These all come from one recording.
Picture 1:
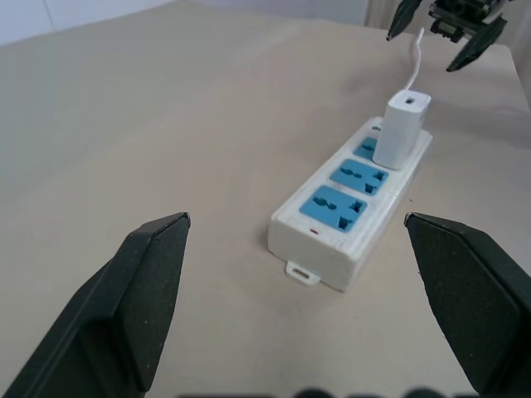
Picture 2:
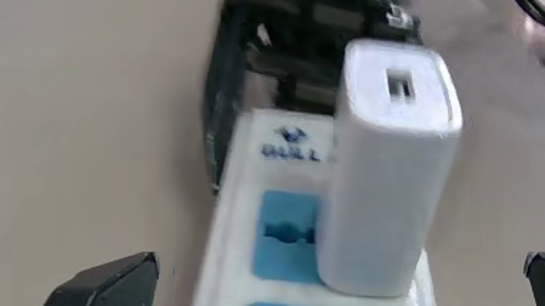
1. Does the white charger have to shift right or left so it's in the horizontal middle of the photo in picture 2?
Left
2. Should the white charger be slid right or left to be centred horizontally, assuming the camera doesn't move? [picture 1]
Left
